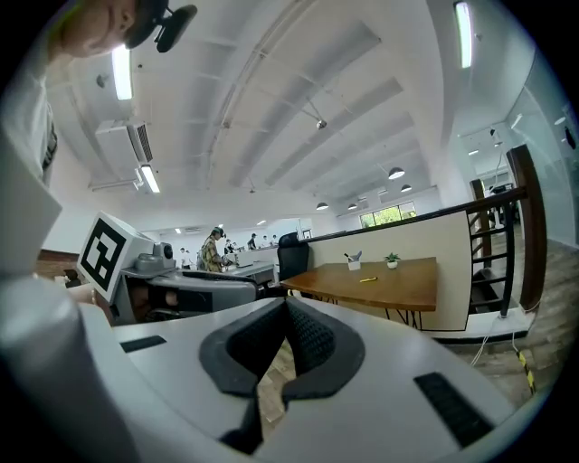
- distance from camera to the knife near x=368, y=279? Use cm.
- About 69.0 cm.
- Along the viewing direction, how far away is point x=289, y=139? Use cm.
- Around 334.1 cm.
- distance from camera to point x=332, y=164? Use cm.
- 461.5 cm from the camera.
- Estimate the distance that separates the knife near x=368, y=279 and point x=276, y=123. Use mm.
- Around 3442 mm, point to point.
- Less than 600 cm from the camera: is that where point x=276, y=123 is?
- Yes
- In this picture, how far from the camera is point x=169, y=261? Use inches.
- Maybe 5.5 in.
